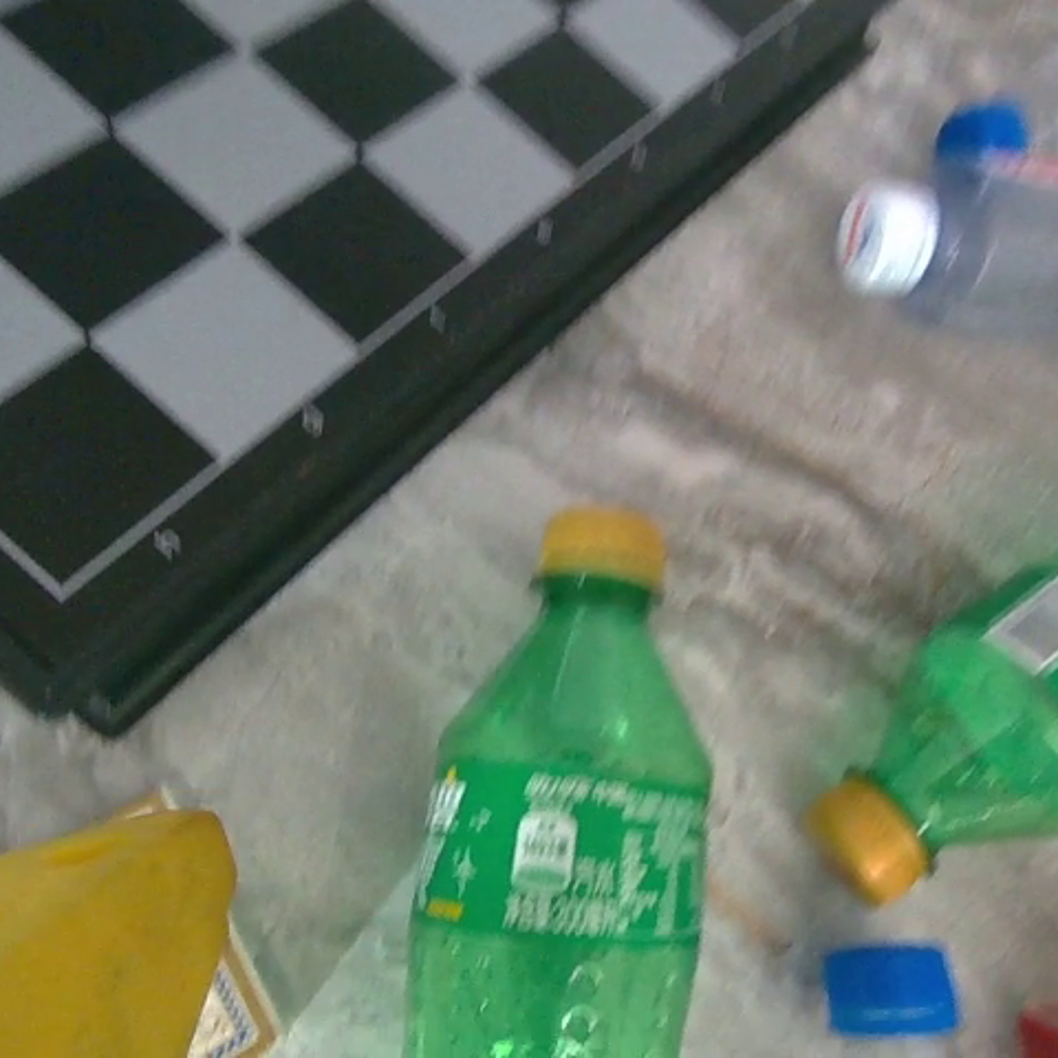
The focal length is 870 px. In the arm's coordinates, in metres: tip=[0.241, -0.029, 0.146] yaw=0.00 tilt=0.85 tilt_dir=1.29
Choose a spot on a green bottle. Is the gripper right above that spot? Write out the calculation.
Green bottle: pixel (560, 887)
Where the gripper would land: (542, 855)
Offset right in the picture ≈ 0.003 m
Offset up in the picture ≈ -0.006 m
Picture right, in the arm's axes = (cos(yaw), sin(yaw)) = (cos(0.00), sin(0.00)) = (1.000, 0.000)
Picture up, in the arm's axes = (-sin(yaw), cos(yaw)) = (0.000, 1.000)
Move = offset right × picture right + offset up × picture up = 0.003 × (1.000, 0.000) + (-0.006) × (0.000, 1.000) = (0.003, -0.006) m
Target = tip + move = (0.241, -0.029) + (0.003, -0.006) = (0.244, -0.035) m
Distance to move = √(0.003² + (-0.006)²) = 0.007 m
Lined up (within 0.02 m)? 0.007 < 0.02, so yes
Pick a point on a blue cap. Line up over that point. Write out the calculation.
Blue cap: pixel (889, 990)
Where the gripper would land: (542, 855)
Offset right in the picture ≈ 0.086 m
Offset up in the picture ≈ -0.030 m
Picture right, in the arm's axes = (cos(yaw), sin(yaw)) = (cos(0.00), sin(0.00)) = (1.000, 0.000)
Picture up, in the arm's axes = (-sin(yaw), cos(yaw)) = (0.000, 1.000)
Move = offset right × picture right + offset up × picture up = 0.086 × (1.000, 0.000) + (-0.030) × (0.000, 1.000) = (0.086, -0.030) m
Target = tip + move = (0.241, -0.029) + (0.086, -0.030) = (0.327, -0.059) m
Distance to move = √(0.086² + (-0.030)²) = 0.091 m
Lined up already (within 0.02 m)? 0.091 ≥ 0.02, so no
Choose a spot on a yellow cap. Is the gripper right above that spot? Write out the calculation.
Yellow cap: pixel (865, 836)
Where the gripper would land: (542, 855)
Offset right in the picture ≈ 0.083 m
Offset up in the picture ≈ 0.004 m
Picture right, in the arm's axes = (cos(yaw), sin(yaw)) = (cos(0.00), sin(0.00)) = (1.000, 0.000)
Picture up, in the arm's axes = (-sin(yaw), cos(yaw)) = (0.000, 1.000)
Move = offset right × picture right + offset up × picture up = 0.083 × (1.000, 0.000) + 0.004 × (0.000, 1.000) = (0.083, 0.004) m
Target = tip + move = (0.241, -0.029) + (0.083, 0.004) = (0.324, -0.025) m
Distance to move = √(0.083² + 0.004²) = 0.083 m
Lined up (within 0.02 m)? 0.083 ≥ 0.02, so no
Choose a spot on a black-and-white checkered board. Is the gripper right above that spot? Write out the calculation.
Black-and-white checkered board: pixel (243, 232)
Where the gripper would land: (542, 855)
Offset right in the picture ≈ -0.074 m
Offset up in the picture ≈ 0.137 m
Picture right, in the arm's axes = (cos(yaw), sin(yaw)) = (cos(0.00), sin(0.00)) = (1.000, 0.000)
Picture up, in the arm's axes = (-sin(yaw), cos(yaw)) = (0.000, 1.000)
Move = offset right × picture right + offset up × picture up = -0.074 × (1.000, 0.000) + 0.137 × (0.000, 1.000) = (-0.074, 0.137) m
Target = tip + move = (0.241, -0.029) + (-0.074, 0.137) = (0.167, 0.108) m
Distance to move = √((-0.074)² + 0.137²) = 0.156 m
Lined up (within 0.02 m)? 0.156 ≥ 0.02, so no
